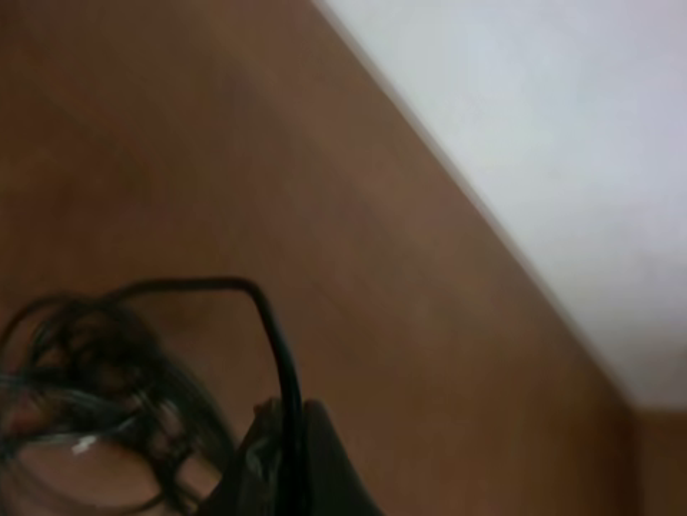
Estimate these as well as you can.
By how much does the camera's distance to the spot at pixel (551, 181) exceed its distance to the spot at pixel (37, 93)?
approx. 0.329 metres
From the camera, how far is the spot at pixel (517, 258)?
approx. 0.700 metres
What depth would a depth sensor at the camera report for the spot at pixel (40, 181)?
approx. 0.239 metres
